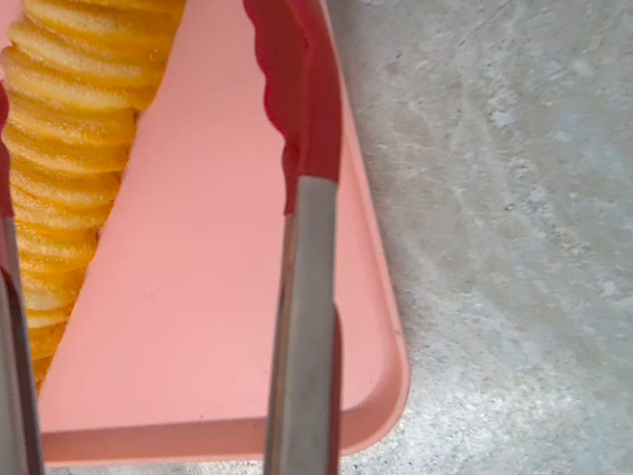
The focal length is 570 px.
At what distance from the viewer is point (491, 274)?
0.702 ft

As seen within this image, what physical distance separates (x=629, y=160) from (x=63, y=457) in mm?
247

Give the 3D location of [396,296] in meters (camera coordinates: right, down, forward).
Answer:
(0.025, 0.020, 0.221)

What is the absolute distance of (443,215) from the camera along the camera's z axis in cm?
21.1

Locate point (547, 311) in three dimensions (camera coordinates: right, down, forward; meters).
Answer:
(0.070, 0.022, 0.214)

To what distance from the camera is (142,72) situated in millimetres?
191

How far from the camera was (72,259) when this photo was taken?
214 mm

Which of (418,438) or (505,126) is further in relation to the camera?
(418,438)

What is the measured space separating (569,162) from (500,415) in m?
0.084

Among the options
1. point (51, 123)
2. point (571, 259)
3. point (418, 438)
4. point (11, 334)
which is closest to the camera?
point (11, 334)

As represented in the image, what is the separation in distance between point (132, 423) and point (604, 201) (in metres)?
0.196

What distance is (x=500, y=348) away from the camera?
22.0cm

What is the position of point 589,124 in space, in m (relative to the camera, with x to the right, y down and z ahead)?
(0.077, -0.032, 0.198)

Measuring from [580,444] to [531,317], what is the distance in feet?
0.145

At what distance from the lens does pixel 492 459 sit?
231mm

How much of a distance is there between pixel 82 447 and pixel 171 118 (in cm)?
15.3

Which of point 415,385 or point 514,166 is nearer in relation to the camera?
point 514,166

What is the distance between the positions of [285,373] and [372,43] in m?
0.142

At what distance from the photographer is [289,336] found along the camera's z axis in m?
0.083

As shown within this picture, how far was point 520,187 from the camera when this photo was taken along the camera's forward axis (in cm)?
20.5

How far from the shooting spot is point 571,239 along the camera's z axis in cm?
20.7

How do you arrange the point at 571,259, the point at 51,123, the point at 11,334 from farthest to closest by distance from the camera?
the point at 571,259 > the point at 51,123 > the point at 11,334
